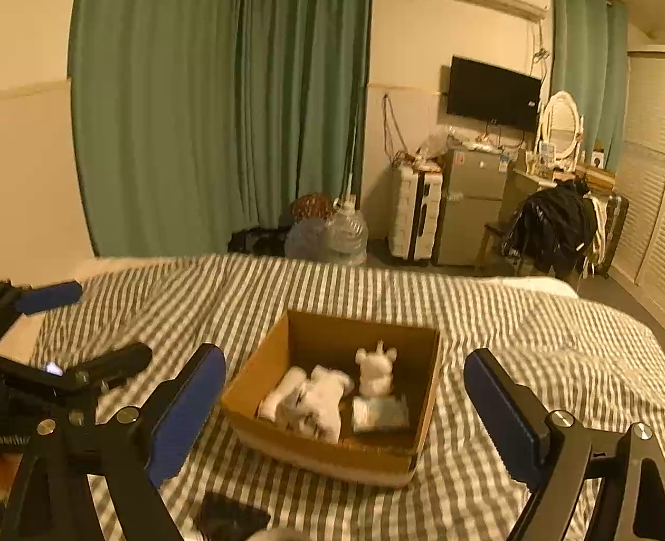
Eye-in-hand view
**Question:** Please tell me the depth of the surface at (344, 148) as seen from the camera. A rough figure will do.
**Answer:** 2.3m

**Question:** How far does the surface at (444, 91) lie from the point of view of this shot? A rough figure will do.
**Answer:** 1.9m

**Question:** Please report the distance between the lens and the surface at (451, 446). A rough figure will do.
**Answer:** 0.3m

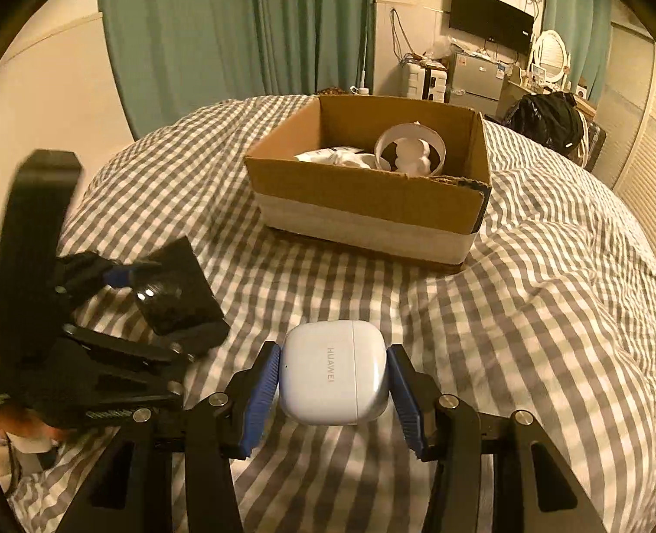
**Question:** Please tell me the depth of the surface at (528, 369) as seen from the camera. A rough figure will do.
**Answer:** 0.1m

**Question:** How far does the surface at (242, 245) lie from the point of view of this shot? A rough figure will do.
**Answer:** 0.3m

**Question:** Please report the distance between the lens and the surface at (335, 98). A rough figure will do.
**Answer:** 0.3m

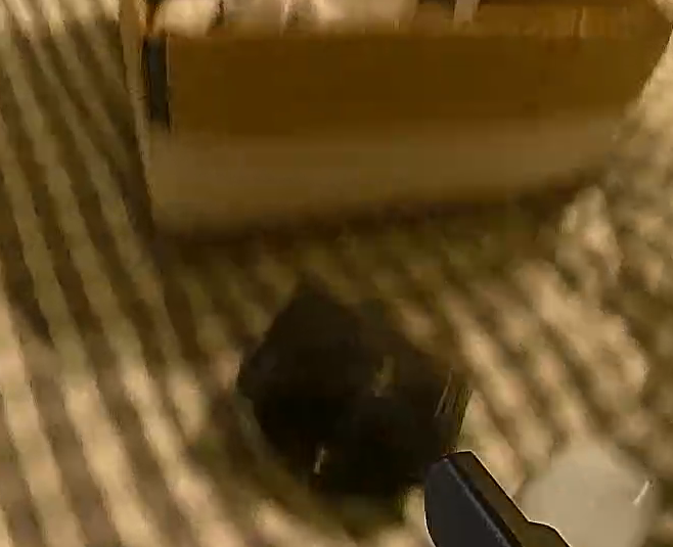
**Question:** Please tell me the depth of the surface at (73, 32) as seen from the camera. A rough figure will do.
**Answer:** 0.3m

**Question:** How far does the surface at (133, 261) lie from the point of view of this shot? A rough figure will do.
**Answer:** 0.2m

**Question:** Please report the distance between the lens and the surface at (54, 290). A rough figure will do.
**Answer:** 0.2m

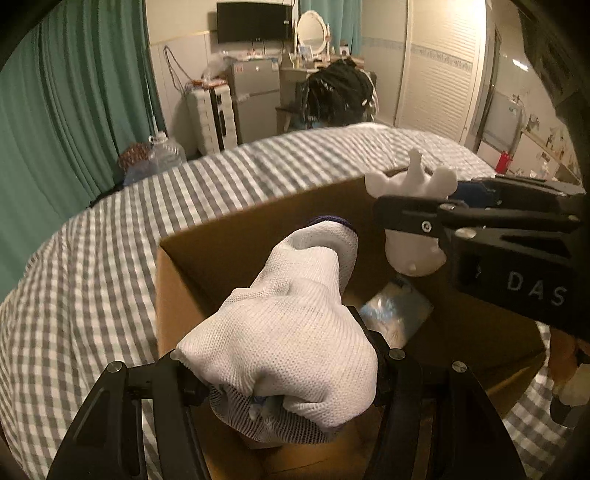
**Question:** Please tell me the depth of the surface at (345, 71) as seen from the camera. A rough figure will do.
**Answer:** 0.9m

**Question:** How far does the surface at (228, 151) lie from the point of view of this shot? A rough figure will do.
**Answer:** 0.3m

**Question:** Please report the distance between the lens and the surface at (323, 281). A rough figure will do.
**Answer:** 0.1m

